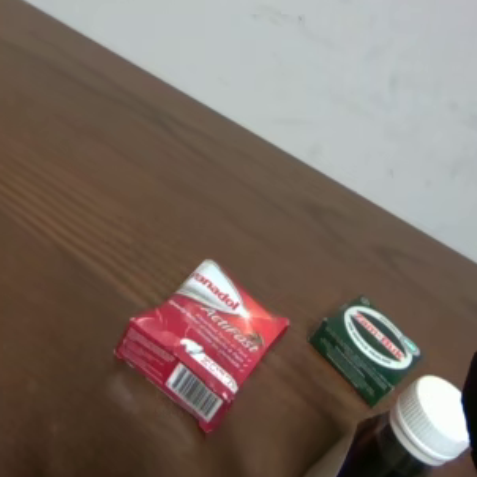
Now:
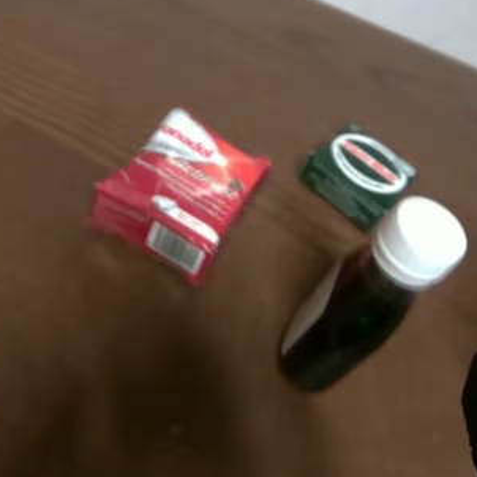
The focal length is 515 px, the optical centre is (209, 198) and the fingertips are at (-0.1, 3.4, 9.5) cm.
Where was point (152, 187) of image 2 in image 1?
[182, 330]
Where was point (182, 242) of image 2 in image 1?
[202, 387]
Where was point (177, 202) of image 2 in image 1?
[203, 348]
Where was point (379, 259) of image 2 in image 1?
[398, 433]
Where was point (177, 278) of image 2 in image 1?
[191, 423]
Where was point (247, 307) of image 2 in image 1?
[255, 463]
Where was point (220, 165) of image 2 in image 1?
[244, 318]
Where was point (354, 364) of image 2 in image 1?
out of view
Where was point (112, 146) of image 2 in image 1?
[144, 284]
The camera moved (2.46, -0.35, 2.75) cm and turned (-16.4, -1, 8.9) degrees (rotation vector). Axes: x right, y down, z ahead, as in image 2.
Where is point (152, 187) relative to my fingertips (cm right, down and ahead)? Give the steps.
In image 1: (182, 330)
Lens distortion: small
Without the rotation = (182, 330) rotated by (16.4, 1, -8.9) degrees = (201, 182)
Disparity in x = 201 − 152 = 49 px
Pixels from centre = 201 − 209 = -8 px
Depth = (focal length × move right − pixels from centre × move ahead) ÷ disparity = (515 × 2.46 − (-8) × 2.75) ÷ 49 = (1266.9 − (-22)) ÷ 49 = 1288.9 ÷ 49 = 26.3 cm
Right of the camera = (x − centre x) × depth ÷ focal length = (152 − 209) × 26.3 ÷ 515 = -2.9 cm
Down from the camera = (y − centre y) × depth ÷ focal length = (187 − 198) × 26.3 ÷ 515 = -0.6 cm
Offset = (right, down, depth) − fingertips = (-2.9, -0.6, 26.3) − (-0.1, 3.4, 9.5) = (-2.8, -4.0, 16.8) cm
Would closing now pinch that exact spot? no
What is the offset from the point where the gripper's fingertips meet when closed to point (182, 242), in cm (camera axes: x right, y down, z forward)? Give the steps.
In image 1: (202, 387)
Lens distortion: small
Without the rotation = (202, 387) rotated by (16.4, 1, -8.9) degrees = (228, 231)
Disparity in x = 228 − 182 = 46 px
Pixels from centre = 228 − 209 = 19 px
Depth = (focal length × move right − pixels from centre × move ahead) ÷ disparity = (515 × 2.46 − 19 × 2.75) ÷ 46 = (1266.9 − 52.25) ÷ 46 = 1214.65 ÷ 46 = 26.4 cm
Right of the camera = (x − centre x) × depth ÷ focal length = (182 − 209) × 26.4 ÷ 515 = -1.4 cm
Down from the camera = (y − centre y) × depth ÷ focal length = (242 − 198) × 26.4 ÷ 515 = 2.3 cm
Offset = (right, down, depth) − fingertips = (-1.4, 2.3, 26.4) − (-0.1, 3.4, 9.5) = (-1.3, -1.1, 16.9) cm
Would closing now pinch that exact spot? no
